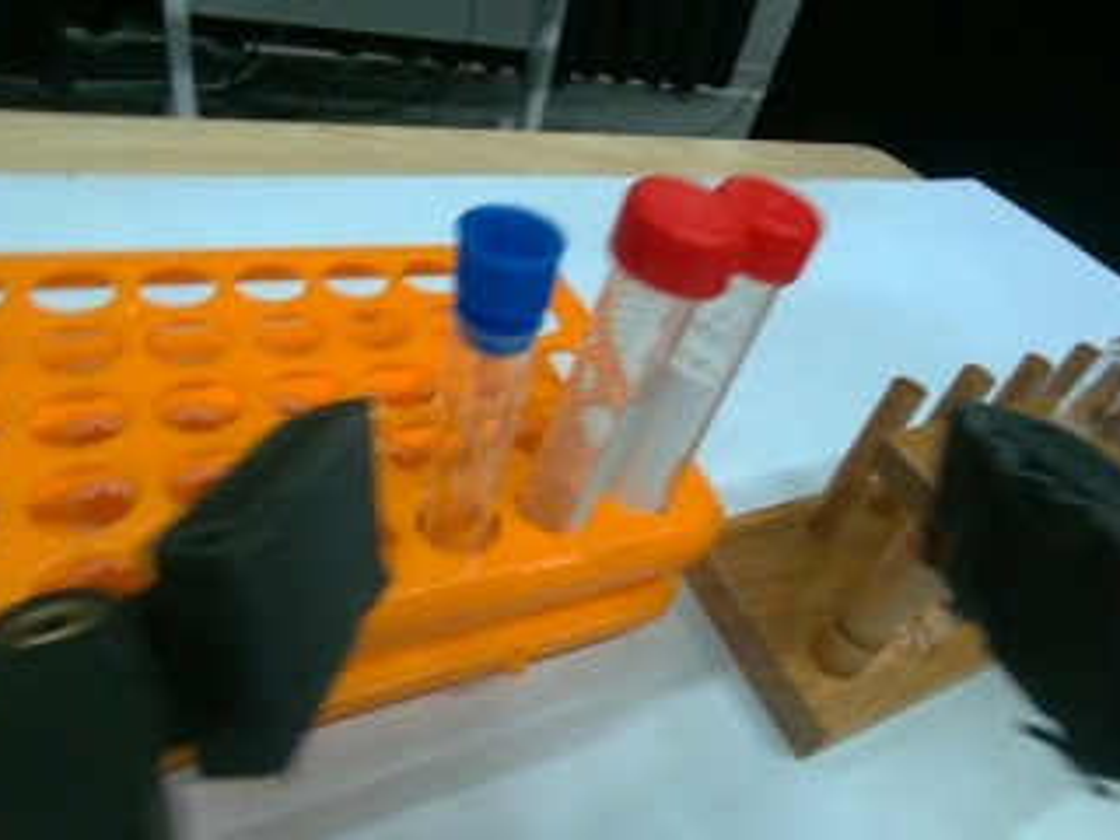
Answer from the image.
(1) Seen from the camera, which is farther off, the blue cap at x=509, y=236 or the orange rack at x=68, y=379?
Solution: orange rack
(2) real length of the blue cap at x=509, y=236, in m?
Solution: 0.022
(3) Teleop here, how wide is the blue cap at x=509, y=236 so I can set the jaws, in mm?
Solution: 14
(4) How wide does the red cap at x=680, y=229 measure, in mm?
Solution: 19
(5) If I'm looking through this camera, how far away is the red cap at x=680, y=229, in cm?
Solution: 11.3
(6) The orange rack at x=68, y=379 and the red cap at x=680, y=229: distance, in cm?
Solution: 13.5
